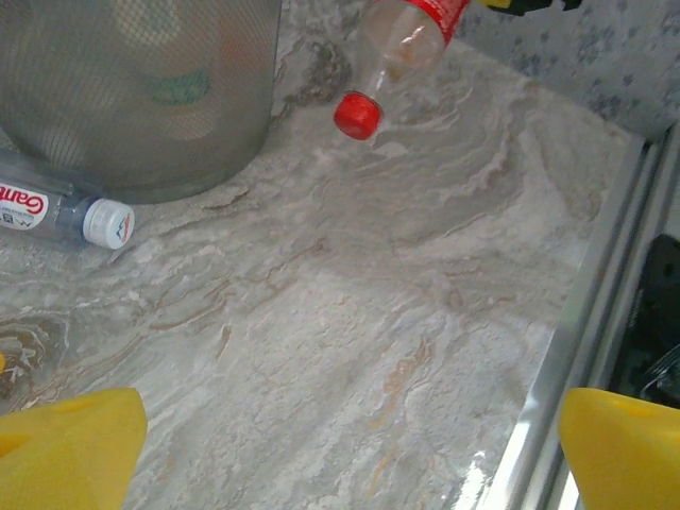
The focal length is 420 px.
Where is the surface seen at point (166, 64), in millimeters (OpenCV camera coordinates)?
(-104, -111, 240)

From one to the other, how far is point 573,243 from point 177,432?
0.36 meters

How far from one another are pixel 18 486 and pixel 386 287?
0.28m

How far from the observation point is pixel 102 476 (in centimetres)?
7.9

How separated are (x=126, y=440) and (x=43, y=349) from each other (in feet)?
0.75

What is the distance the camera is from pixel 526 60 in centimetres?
56.8

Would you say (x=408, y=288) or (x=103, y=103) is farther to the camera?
(x=408, y=288)

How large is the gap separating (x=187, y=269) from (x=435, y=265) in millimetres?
193

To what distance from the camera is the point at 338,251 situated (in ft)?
1.10

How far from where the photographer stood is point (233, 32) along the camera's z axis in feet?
0.82

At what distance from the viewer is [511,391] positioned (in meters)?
0.30

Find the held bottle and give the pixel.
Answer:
[404,37]

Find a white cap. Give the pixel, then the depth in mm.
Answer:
[107, 223], 270 mm

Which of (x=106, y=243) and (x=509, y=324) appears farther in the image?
(x=509, y=324)

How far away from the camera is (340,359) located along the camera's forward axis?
289mm

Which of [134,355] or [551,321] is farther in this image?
[551,321]

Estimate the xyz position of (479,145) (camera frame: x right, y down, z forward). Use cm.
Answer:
(13.9, -11.4, 42.9)

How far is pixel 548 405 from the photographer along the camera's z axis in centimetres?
29.9

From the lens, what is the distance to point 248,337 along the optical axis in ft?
0.94

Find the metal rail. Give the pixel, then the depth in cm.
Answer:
(596, 318), 34.6 cm
